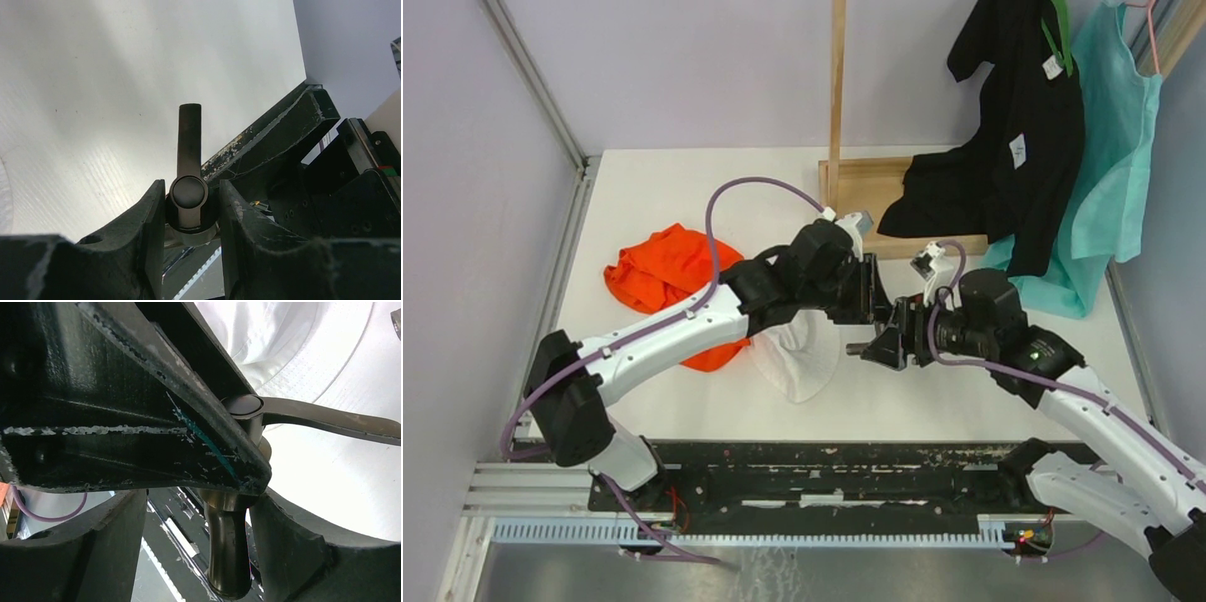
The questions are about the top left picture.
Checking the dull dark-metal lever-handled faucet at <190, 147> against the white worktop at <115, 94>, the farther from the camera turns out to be the white worktop.
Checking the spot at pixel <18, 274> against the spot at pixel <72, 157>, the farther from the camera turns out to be the spot at pixel <72, 157>.
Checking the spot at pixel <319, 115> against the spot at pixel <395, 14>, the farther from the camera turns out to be the spot at pixel <395, 14>.
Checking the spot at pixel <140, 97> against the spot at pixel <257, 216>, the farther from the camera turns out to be the spot at pixel <140, 97>.
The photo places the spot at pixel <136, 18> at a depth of 12.7 in.
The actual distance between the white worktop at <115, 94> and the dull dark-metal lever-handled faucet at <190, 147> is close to 8.5 in.
